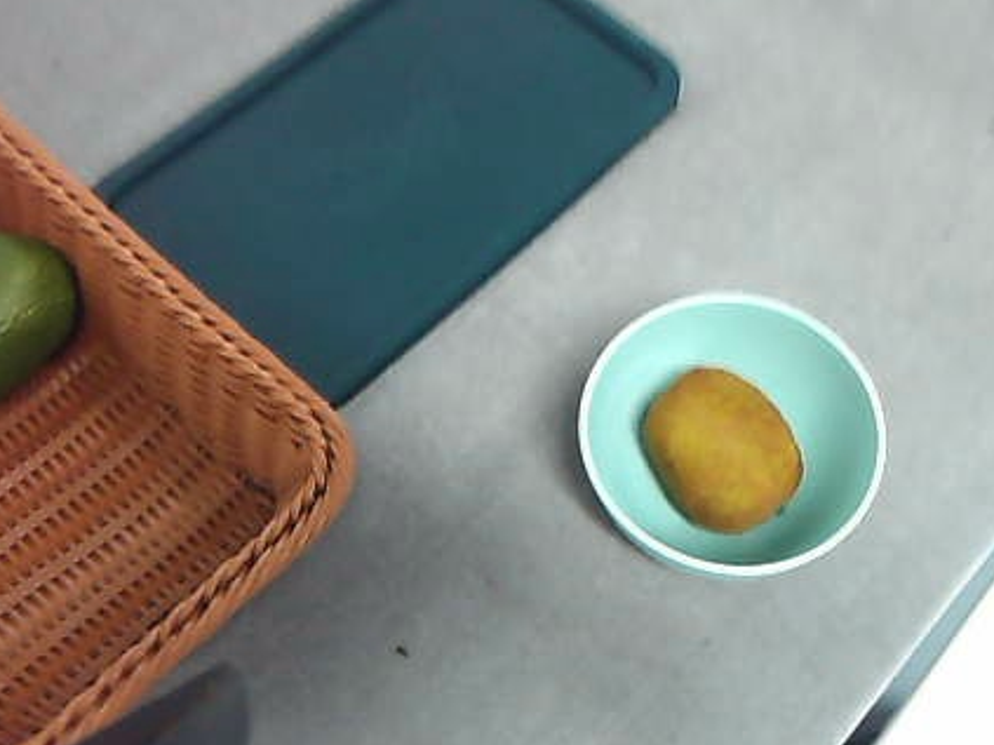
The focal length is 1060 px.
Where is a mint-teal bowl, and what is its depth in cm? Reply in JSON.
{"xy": [767, 341], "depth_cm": 46.0}
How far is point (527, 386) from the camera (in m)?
0.479
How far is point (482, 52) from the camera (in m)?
0.552
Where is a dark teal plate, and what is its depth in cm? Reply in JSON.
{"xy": [344, 196], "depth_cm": 51.0}
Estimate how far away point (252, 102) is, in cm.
52.9
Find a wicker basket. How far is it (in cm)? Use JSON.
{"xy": [78, 529], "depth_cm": 42.6}
